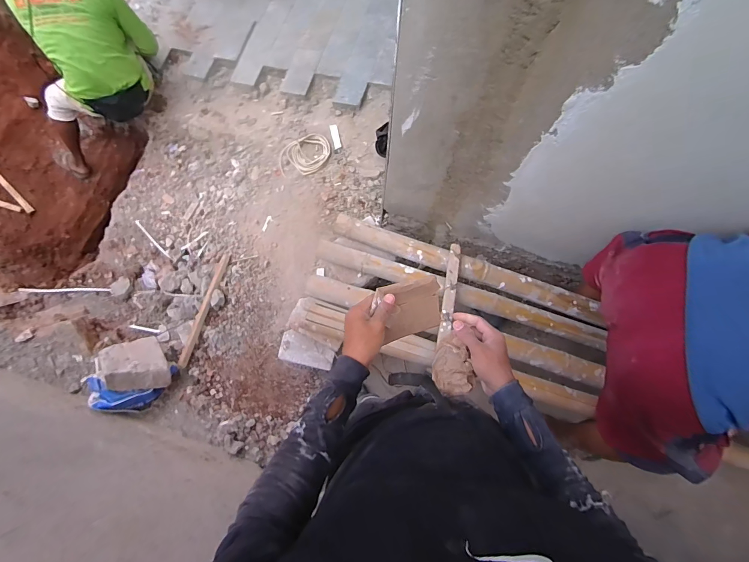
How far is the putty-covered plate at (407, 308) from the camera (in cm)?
56.2
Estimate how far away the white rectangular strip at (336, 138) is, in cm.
174.5
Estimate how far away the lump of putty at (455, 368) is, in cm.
54.6
